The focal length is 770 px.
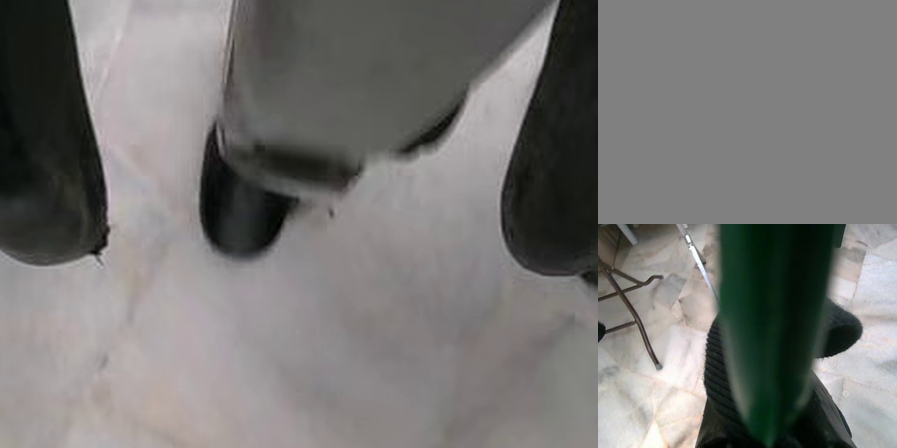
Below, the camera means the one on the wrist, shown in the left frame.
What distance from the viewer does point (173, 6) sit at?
0.618 meters

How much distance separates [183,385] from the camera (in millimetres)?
598

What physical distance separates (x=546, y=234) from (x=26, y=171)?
0.062m

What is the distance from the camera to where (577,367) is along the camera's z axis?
64.2 cm

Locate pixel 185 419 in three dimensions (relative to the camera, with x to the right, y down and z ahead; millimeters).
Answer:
(-90, 154, 595)

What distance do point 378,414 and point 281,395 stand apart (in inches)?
3.16

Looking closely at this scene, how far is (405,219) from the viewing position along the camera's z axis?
0.629 meters

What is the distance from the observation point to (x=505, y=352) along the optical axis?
63.2 centimetres

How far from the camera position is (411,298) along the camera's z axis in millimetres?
624

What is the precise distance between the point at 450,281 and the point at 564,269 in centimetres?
53.2

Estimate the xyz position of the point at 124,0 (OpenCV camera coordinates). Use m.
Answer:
(-0.133, -0.169, 0.614)

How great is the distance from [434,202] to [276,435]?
0.744ft

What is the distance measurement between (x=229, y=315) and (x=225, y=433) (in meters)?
0.093

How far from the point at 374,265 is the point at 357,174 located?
33.9 centimetres

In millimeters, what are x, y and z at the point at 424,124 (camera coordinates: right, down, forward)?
(34, -27, 217)

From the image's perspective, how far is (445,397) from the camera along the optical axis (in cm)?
62.3

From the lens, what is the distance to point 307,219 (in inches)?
24.38

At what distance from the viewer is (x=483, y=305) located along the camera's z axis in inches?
24.82
